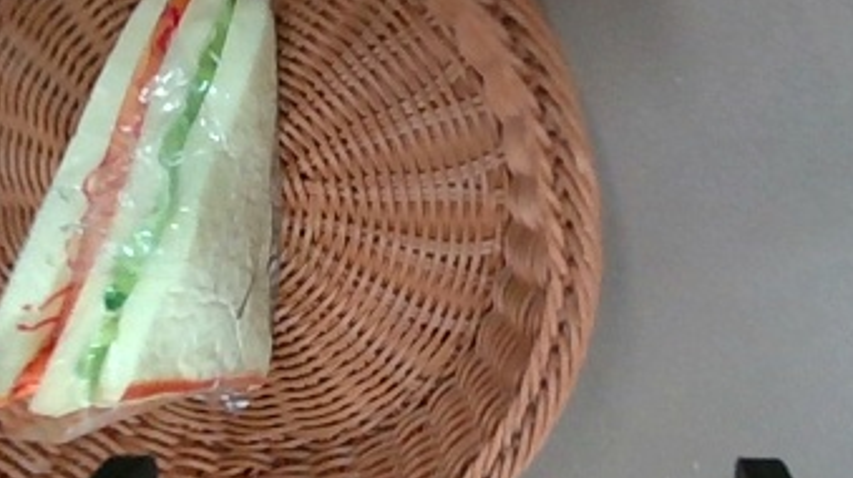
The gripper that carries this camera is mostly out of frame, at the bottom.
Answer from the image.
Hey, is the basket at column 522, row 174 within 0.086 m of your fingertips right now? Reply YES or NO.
NO.

